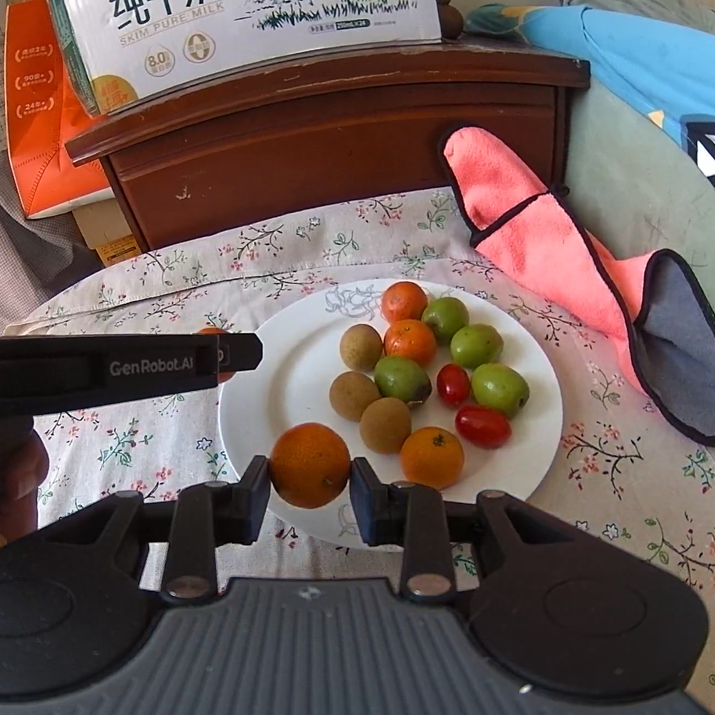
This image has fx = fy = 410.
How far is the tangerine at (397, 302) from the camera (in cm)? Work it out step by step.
Actual span ~ 3.2 cm
Edge pixels: (380, 305), (427, 297)
Span in the image = sqrt((427 - 380)**2 + (305 - 297)**2) = 48 px
Depth = focal length * actual span / span in the image = 410 * 3.2 / 48 = 27.3 cm
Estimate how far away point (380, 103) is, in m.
0.29
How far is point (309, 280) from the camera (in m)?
0.35
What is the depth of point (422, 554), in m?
0.07
